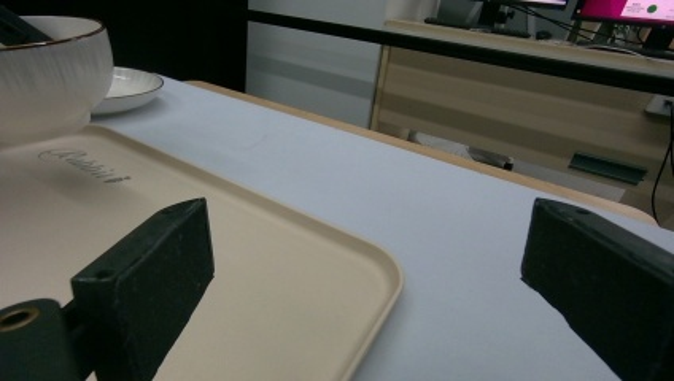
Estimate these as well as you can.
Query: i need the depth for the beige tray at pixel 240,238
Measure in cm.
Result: 24.3 centimetres
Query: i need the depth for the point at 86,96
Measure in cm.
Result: 22.2 centimetres
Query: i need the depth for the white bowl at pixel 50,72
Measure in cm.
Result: 19.8 centimetres
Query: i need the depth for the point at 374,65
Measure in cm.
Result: 141.4 centimetres
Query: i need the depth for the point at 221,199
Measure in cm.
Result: 28.5 centimetres
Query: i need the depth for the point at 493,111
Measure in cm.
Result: 126.1 centimetres
